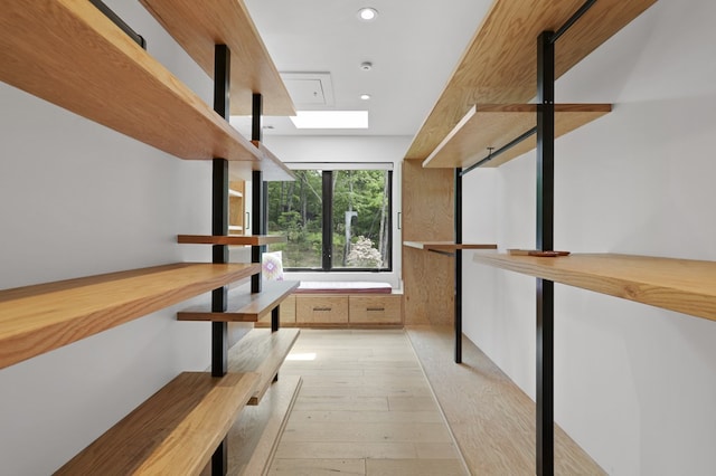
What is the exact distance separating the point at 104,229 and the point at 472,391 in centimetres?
214

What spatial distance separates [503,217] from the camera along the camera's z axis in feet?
8.36

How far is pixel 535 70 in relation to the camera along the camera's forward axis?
151 cm

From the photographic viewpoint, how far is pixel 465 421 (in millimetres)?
1892

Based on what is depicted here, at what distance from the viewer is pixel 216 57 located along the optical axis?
4.79 ft

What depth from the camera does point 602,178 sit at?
56.2 inches

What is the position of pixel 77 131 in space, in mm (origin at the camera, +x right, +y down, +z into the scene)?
(-772, -294, 980)

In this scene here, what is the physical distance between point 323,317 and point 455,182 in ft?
6.90

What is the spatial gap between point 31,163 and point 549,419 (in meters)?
1.68

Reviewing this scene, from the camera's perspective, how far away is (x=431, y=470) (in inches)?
62.9

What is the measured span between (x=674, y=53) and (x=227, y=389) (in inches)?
73.5

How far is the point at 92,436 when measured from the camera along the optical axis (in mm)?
1023

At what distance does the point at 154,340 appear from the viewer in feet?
4.48

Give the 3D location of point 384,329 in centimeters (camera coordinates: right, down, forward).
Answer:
(29, 102, 397)

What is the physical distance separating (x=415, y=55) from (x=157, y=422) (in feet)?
8.56

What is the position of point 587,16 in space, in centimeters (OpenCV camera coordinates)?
(72, -69, 111)

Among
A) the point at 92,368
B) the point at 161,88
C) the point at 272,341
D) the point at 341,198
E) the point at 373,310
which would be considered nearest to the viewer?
the point at 161,88

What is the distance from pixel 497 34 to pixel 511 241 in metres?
1.50

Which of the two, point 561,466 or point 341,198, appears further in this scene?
point 341,198

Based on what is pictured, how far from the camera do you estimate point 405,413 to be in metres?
2.10

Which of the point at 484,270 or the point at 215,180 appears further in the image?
the point at 484,270

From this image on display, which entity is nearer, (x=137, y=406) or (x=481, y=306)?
(x=137, y=406)

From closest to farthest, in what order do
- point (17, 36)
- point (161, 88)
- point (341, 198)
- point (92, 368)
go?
point (17, 36)
point (161, 88)
point (92, 368)
point (341, 198)
